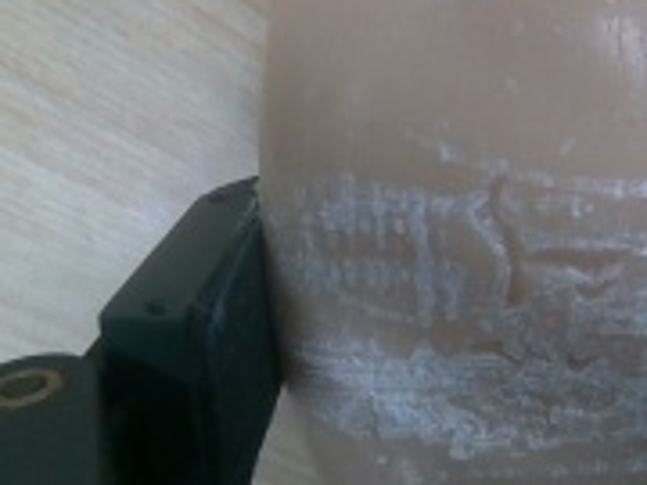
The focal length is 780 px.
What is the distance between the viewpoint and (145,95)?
0.110 metres

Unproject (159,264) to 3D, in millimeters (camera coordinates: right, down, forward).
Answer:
(-15, 2, 78)

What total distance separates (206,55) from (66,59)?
0.018 meters

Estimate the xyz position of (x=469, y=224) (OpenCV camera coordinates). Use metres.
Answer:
(0.013, -0.002, 0.068)

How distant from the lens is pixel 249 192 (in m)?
0.108

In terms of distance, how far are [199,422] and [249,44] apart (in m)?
0.053

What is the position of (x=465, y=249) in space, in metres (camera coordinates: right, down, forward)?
(0.013, 0.001, 0.069)

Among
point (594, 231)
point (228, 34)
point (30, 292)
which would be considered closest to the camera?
point (594, 231)

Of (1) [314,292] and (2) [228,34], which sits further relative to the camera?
(2) [228,34]

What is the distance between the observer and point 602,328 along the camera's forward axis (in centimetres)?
7.0

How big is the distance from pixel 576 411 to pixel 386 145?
3.1cm

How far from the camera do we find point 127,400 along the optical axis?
7.2cm

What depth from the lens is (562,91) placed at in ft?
0.207

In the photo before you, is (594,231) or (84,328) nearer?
(594,231)

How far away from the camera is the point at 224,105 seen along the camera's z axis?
108mm

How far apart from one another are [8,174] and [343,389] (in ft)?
0.208

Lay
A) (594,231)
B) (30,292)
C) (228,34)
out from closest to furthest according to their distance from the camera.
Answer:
(594,231)
(228,34)
(30,292)

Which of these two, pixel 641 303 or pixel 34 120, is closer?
pixel 641 303

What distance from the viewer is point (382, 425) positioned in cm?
7.9

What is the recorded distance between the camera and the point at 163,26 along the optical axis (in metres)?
0.105

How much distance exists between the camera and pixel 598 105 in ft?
0.206
